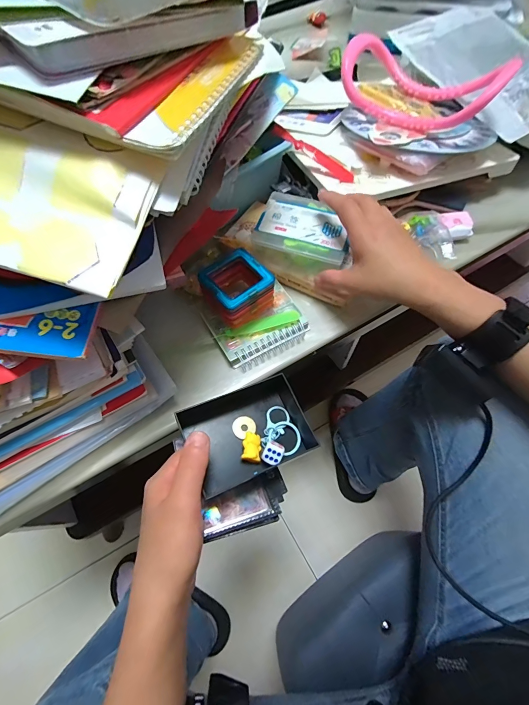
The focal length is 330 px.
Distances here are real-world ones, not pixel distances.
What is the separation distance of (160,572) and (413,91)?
2.077 feet

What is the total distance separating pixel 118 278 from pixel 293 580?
701mm

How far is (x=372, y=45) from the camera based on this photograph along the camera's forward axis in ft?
1.540

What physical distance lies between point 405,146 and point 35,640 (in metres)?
1.059

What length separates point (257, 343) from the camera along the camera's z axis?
1.251 ft

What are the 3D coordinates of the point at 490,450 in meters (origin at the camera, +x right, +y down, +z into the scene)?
(0.229, 0.101, 0.344)

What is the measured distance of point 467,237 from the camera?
0.472 m

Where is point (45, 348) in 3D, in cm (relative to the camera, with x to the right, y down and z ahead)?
(-16.0, -0.3, 23.5)

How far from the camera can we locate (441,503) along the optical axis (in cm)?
38.3

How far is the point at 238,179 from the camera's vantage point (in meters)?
0.414

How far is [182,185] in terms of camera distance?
0.745 feet

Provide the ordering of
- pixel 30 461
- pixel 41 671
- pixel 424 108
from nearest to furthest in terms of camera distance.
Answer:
pixel 30 461 → pixel 424 108 → pixel 41 671

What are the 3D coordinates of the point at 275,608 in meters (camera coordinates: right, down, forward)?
(0.019, 0.509, 0.637)

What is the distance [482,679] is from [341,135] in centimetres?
61.8

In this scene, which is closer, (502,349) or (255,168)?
(502,349)

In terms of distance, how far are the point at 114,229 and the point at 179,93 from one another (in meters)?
0.113

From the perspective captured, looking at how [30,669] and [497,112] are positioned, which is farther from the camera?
[30,669]

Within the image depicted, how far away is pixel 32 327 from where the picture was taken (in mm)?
240

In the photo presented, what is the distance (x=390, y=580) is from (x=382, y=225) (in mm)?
465

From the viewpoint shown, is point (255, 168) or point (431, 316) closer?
point (431, 316)

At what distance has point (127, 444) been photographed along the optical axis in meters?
0.341

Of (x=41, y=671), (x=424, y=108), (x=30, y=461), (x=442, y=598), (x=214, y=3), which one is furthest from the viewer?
(x=41, y=671)

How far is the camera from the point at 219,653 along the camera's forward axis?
1.947 feet
